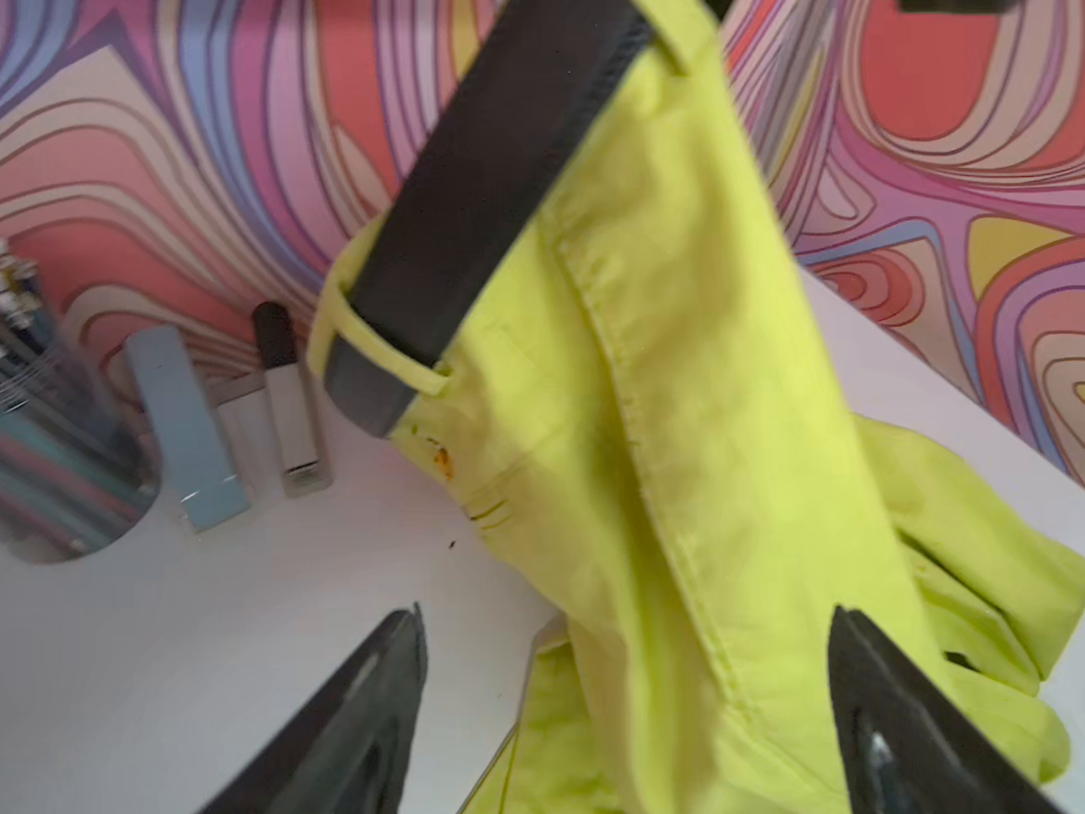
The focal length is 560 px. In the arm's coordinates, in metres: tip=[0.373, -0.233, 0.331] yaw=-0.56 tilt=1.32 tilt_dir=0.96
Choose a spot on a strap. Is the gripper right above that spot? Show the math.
Strap: at (570, 33)
Where the gripper would land: below the image
Error right in the image ≈ -0.024 m
Error up in the image ≈ 0.098 m
Image right, in the arm's axes = (cos(yaw), sin(yaw)) = (cos(-0.56), sin(-0.56)) = (0.847, -0.531)
Image up, in the arm's axes = (-sin(yaw), cos(yaw)) = (0.531, 0.847)
Move = error right · image right + error up · image up = -0.024 · (0.847, -0.531) + 0.098 · (0.531, 0.847) = (0.032, 0.096) m
Goal = tip + move = (0.373, -0.233) + (0.032, 0.096) = (0.405, -0.137) m
Length of the move = √(0.032² + 0.096²) = 0.101 m
Lined up (within 0.02 m)? 0.101 ≥ 0.02, so no
